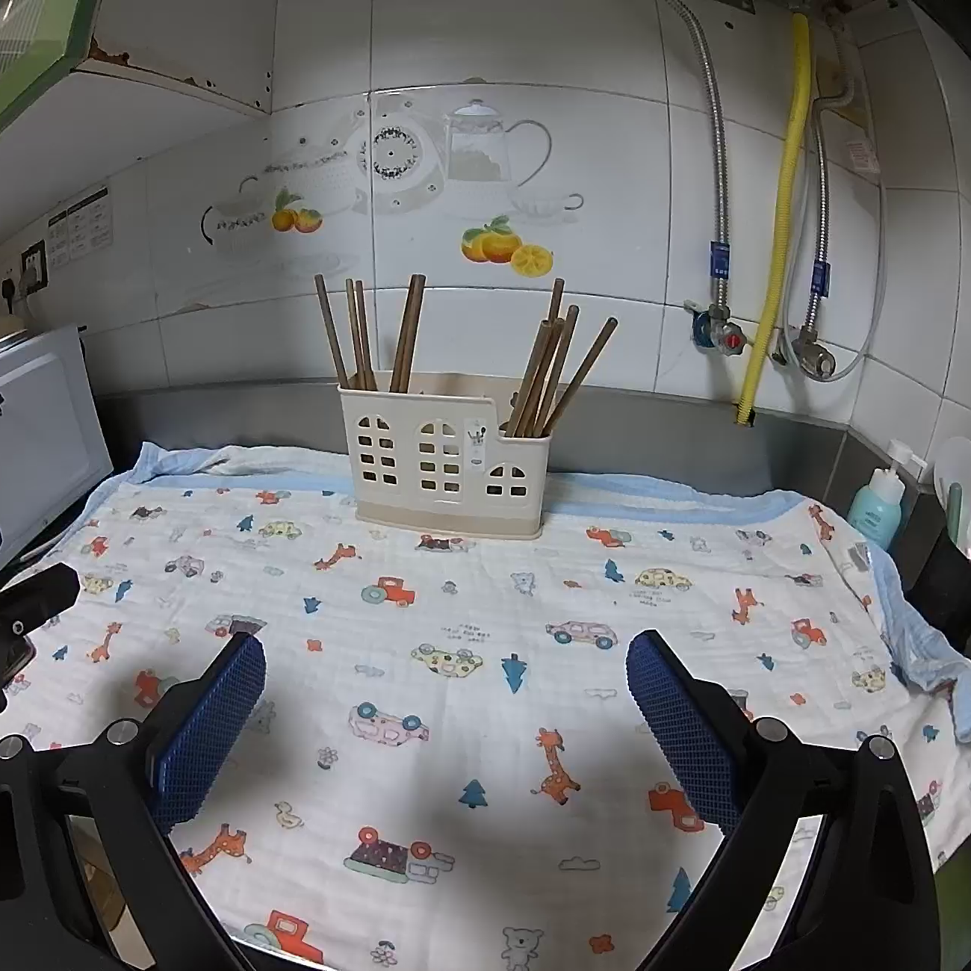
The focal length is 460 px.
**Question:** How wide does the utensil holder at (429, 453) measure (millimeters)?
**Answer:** Best guess: 189 mm.

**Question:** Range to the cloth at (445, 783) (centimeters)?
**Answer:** Approximately 23.8 cm.

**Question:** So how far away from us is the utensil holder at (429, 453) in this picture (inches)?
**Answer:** I'd say 16.4 in.

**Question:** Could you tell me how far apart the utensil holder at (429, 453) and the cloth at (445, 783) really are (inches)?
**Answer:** Around 10.9 in.

